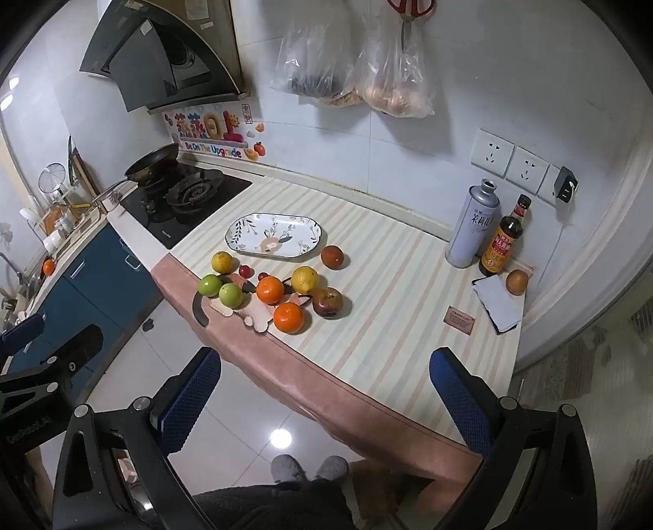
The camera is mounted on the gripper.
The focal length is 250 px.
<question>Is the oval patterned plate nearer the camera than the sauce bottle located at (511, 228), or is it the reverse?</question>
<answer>sauce bottle</answer>
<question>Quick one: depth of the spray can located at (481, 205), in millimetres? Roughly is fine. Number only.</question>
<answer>452</answer>
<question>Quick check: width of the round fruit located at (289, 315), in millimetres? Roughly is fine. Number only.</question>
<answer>66</answer>
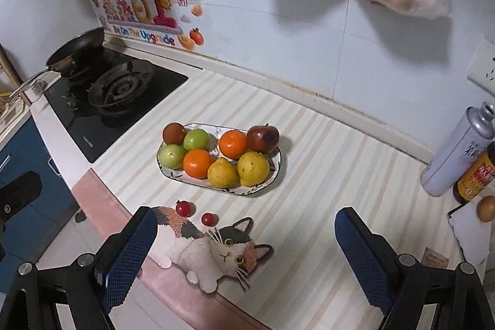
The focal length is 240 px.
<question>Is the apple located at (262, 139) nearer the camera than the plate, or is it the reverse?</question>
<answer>apple</answer>
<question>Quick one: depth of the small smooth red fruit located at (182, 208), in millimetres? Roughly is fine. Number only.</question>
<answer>452</answer>
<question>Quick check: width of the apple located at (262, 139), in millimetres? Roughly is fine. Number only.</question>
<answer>65</answer>
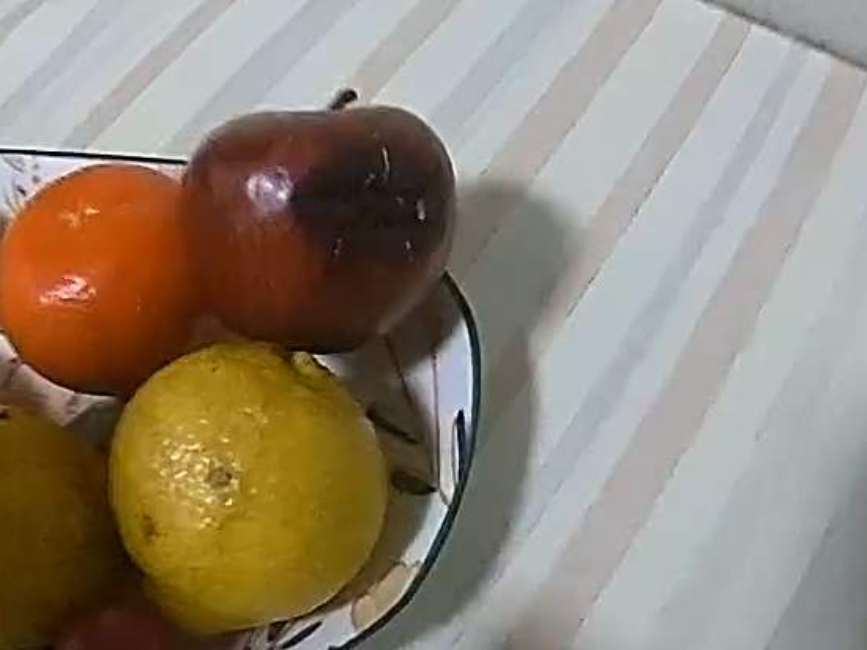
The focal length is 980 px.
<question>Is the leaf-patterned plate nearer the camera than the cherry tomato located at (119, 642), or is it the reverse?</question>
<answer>cherry tomato</answer>
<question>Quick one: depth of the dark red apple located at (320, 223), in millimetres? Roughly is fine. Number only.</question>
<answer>203</answer>
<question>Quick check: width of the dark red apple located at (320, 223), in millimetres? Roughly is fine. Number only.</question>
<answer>62</answer>
